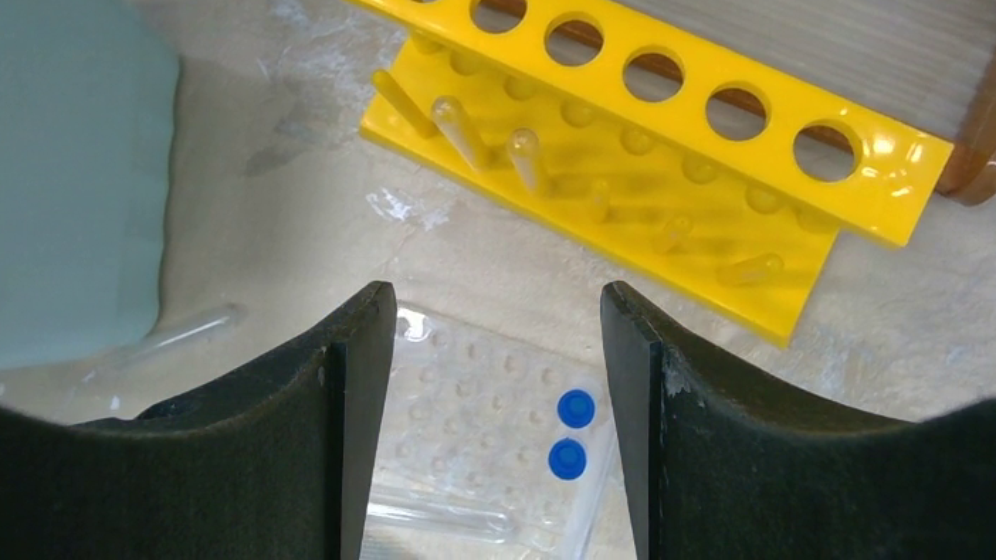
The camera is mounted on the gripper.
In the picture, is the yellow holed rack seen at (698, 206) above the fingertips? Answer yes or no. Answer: Yes.
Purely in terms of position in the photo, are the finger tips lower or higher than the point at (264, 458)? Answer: Higher.
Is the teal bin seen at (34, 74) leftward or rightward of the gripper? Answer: Left.
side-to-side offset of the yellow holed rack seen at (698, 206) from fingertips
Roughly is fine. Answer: Right by 9 cm.
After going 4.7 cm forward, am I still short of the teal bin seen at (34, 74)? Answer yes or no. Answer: Yes.
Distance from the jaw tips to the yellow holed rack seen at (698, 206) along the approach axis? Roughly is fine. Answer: 10 cm.
